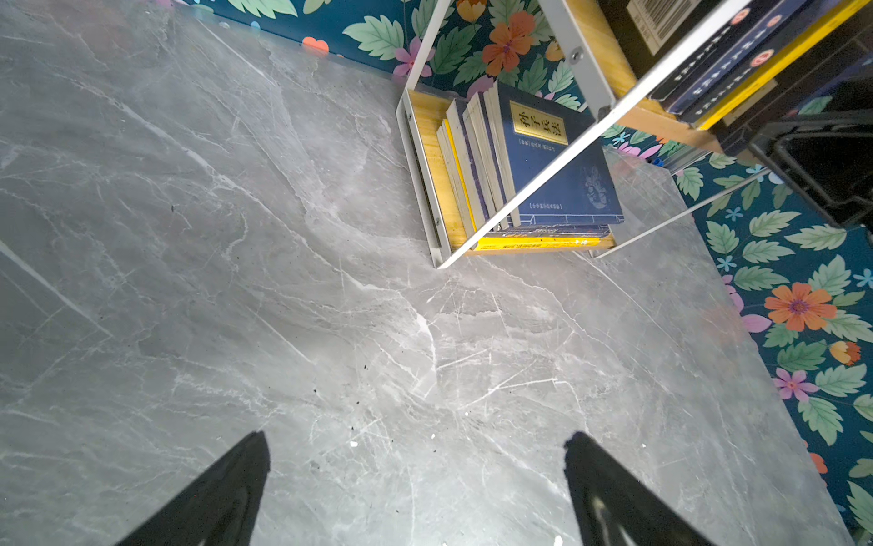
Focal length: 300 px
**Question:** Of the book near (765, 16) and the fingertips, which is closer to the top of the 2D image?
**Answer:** the book near (765, 16)

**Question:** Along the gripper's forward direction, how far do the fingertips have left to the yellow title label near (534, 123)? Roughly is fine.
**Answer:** 28 centimetres

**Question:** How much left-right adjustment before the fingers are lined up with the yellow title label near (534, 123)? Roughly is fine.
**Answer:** 12 centimetres to the right

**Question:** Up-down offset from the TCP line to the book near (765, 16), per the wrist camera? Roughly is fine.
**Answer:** 12 centimetres up

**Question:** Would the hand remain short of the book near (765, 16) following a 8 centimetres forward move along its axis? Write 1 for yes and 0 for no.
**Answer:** 1

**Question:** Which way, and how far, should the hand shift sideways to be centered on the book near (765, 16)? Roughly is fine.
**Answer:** 16 centimetres to the right

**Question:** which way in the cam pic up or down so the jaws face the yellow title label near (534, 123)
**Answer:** up

